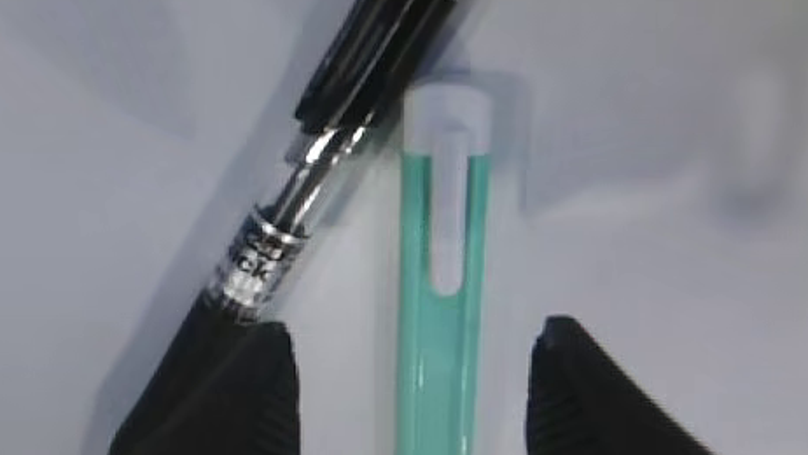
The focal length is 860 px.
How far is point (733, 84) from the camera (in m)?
0.155
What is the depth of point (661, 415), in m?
0.091
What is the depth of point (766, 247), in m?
0.165
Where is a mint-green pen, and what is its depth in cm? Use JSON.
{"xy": [446, 114], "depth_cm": 14.2}
